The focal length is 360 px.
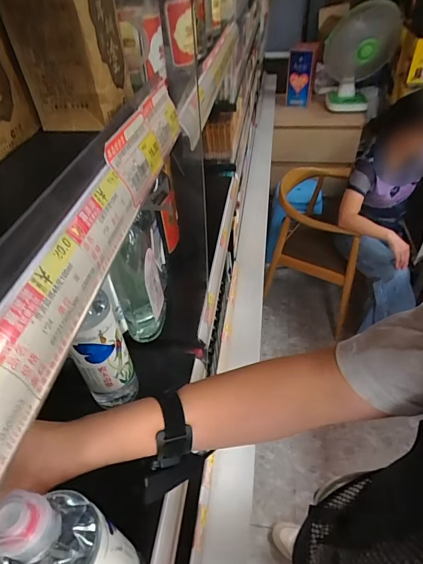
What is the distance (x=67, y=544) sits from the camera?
224mm

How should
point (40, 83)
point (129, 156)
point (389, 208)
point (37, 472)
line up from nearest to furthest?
point (129, 156), point (40, 83), point (37, 472), point (389, 208)

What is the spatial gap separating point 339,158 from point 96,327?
192.9 centimetres

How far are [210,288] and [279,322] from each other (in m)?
1.345

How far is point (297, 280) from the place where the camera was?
2.050 meters

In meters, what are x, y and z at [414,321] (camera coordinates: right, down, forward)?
(0.190, 0.038, 0.337)

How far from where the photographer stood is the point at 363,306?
170.9 centimetres

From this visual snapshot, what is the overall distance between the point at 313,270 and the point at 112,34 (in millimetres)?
1529

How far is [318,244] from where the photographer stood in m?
1.605

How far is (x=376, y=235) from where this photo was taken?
4.567 feet

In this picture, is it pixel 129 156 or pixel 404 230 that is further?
pixel 404 230

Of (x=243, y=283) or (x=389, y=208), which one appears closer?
(x=243, y=283)

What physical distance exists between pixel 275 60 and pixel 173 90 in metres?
1.824

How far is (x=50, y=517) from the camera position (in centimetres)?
20.2

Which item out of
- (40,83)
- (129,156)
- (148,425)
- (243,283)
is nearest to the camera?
(129,156)

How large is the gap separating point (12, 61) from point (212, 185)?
700mm

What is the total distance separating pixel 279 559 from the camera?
120.4 centimetres

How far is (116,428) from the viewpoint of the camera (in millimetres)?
322

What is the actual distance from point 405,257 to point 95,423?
4.366 ft

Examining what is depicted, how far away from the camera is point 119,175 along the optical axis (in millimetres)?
210

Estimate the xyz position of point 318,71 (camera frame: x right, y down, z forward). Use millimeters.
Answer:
(499, -973, 1715)

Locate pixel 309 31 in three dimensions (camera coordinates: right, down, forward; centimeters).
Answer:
(46.4, -117.9, 175.4)

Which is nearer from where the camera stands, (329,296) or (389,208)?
(389,208)
